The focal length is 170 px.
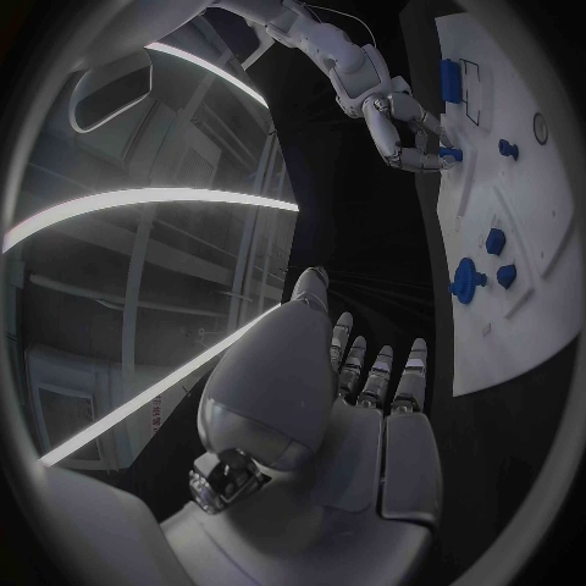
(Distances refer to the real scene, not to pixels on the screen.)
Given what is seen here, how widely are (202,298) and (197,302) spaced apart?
8.3 centimetres

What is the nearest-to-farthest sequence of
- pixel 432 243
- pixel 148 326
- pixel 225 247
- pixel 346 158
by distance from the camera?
pixel 432 243 < pixel 346 158 < pixel 148 326 < pixel 225 247

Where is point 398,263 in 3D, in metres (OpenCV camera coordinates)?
(0.758, -0.182, 1.091)

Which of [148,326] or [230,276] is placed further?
[230,276]

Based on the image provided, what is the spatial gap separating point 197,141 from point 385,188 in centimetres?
250.5

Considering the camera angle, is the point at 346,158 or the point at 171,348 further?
the point at 171,348

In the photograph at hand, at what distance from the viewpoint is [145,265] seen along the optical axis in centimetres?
151.4

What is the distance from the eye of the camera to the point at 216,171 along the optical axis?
213.9 cm

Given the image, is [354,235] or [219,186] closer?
[354,235]

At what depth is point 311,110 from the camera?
3.107ft

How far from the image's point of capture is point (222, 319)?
2473mm

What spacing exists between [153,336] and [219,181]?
2.035 meters

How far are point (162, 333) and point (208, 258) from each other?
1.068 metres

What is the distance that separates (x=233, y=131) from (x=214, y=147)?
483mm

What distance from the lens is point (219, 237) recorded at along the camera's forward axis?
89.05 inches

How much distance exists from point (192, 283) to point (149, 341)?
88.7 centimetres

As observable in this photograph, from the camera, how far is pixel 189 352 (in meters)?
2.152

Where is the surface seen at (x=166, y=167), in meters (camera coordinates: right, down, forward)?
(-1.676, -1.312, 1.551)

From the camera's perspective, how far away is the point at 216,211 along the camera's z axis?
85.66 inches

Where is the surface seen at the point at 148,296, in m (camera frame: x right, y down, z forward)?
(-1.799, 0.021, 1.578)

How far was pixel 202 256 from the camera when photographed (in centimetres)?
209.3

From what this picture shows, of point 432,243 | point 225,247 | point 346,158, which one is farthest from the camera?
point 225,247

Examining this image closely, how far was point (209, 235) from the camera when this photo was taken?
2.138m
